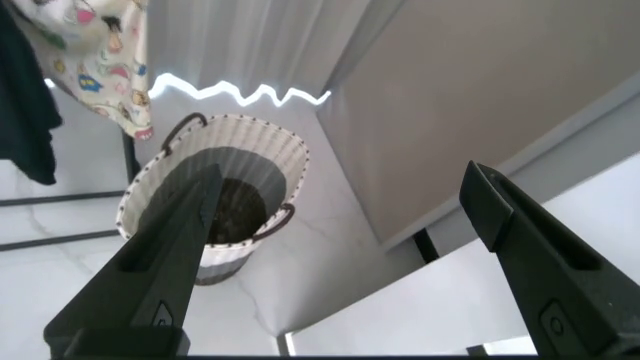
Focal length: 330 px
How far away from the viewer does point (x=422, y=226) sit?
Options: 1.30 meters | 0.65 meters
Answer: 1.30 meters
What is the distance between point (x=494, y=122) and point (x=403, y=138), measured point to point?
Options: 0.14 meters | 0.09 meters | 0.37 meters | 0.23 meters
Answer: 0.37 meters
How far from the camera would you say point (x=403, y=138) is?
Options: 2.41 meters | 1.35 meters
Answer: 1.35 meters
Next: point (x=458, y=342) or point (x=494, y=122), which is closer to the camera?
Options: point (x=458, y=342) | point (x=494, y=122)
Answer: point (x=458, y=342)
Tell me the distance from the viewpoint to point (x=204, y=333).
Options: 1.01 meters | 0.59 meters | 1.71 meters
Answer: 1.01 meters
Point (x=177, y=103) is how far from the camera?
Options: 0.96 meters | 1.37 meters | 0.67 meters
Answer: 1.37 meters
